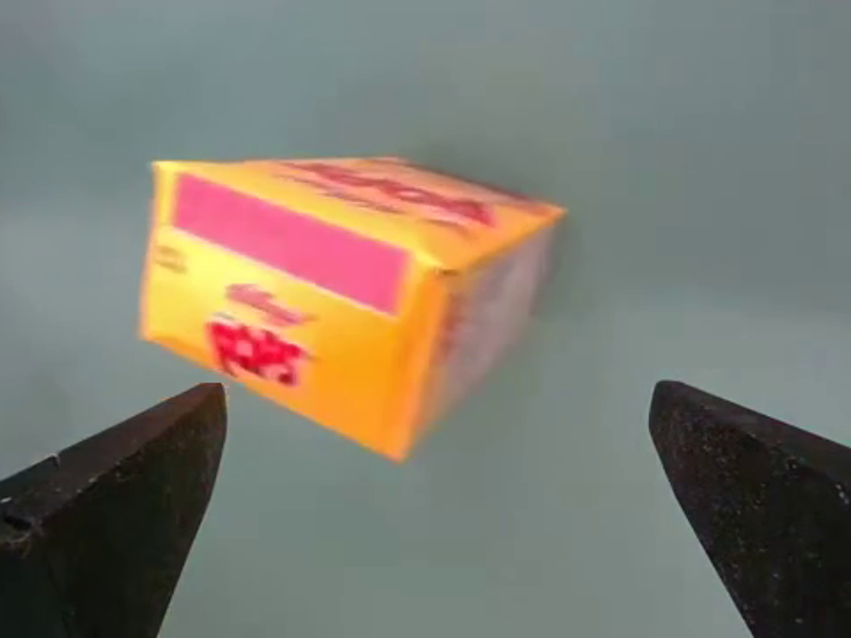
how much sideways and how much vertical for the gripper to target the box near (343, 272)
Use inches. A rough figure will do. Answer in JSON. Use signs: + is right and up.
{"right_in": -1, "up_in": 1}
